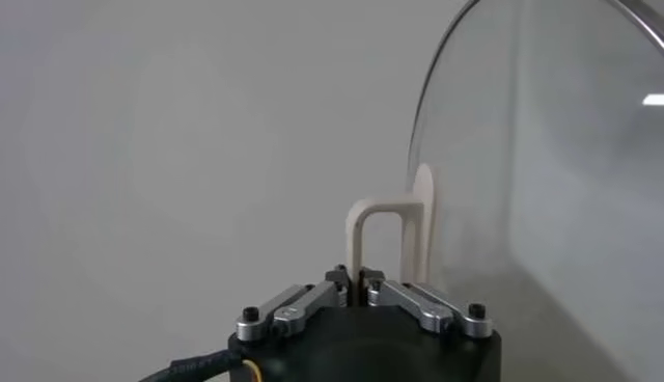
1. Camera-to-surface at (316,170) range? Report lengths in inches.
Around 23.9 inches.
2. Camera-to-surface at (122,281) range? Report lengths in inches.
Around 27.7 inches.
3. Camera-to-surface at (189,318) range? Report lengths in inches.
Around 28.3 inches.
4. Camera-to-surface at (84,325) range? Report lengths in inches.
Around 29.2 inches.
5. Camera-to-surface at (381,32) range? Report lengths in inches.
Around 21.1 inches.
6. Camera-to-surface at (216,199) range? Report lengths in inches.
Around 25.0 inches.
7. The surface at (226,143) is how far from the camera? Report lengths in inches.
Around 23.7 inches.
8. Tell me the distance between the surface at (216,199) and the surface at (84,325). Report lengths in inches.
Around 17.4 inches.
